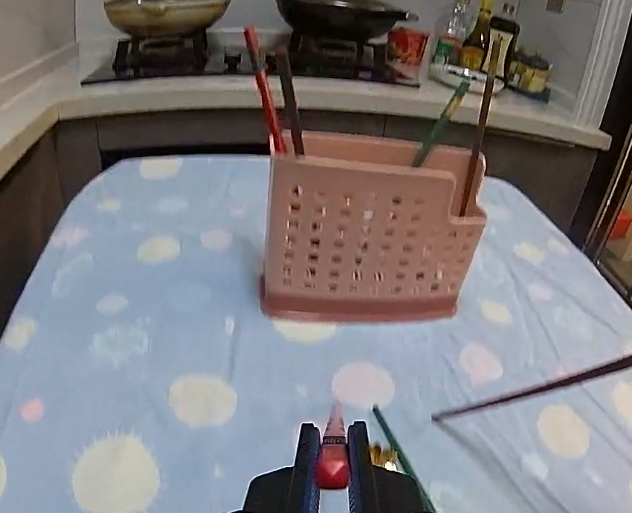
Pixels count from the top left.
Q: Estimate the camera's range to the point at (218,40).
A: The camera is 1269 mm from the point at (218,40).
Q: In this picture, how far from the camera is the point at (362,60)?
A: It's 1107 mm away.
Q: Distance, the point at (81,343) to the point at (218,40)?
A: Around 1189 mm.
